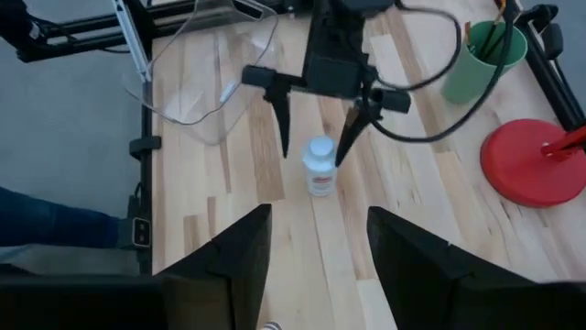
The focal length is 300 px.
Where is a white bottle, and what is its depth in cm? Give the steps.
Position in the image: (320, 168)
Opposite edges: (305, 167), (334, 165)
Span in the image = sqrt((334 - 305)**2 + (167 - 165)**2) = 29 px
Real span ~ 3.6 cm
Depth = focal length * real span / span in the image = 300 * 3.6 / 29 = 37.2 cm
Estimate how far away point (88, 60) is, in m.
1.79
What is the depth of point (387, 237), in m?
0.09
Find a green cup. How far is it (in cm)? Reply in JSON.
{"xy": [471, 73], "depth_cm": 45.5}
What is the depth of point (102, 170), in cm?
153.1
